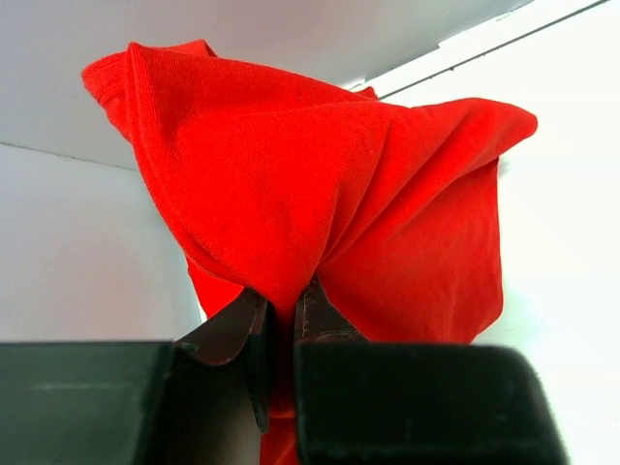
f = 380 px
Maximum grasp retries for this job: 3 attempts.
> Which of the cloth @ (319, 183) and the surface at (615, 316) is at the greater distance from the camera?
The surface at (615, 316)
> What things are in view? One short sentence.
A red cloth, dark gripper fingers holding it, and white and grey surfaces behind.
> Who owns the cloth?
The photo can't tell me who owns it.
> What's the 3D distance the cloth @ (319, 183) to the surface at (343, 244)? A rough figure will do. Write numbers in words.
Three centimetres
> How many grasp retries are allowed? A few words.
3 attempts
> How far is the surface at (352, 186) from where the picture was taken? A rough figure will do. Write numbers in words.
Fourteen centimetres
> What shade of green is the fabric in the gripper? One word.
Red
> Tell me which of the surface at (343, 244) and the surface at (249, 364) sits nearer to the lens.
The surface at (249, 364)
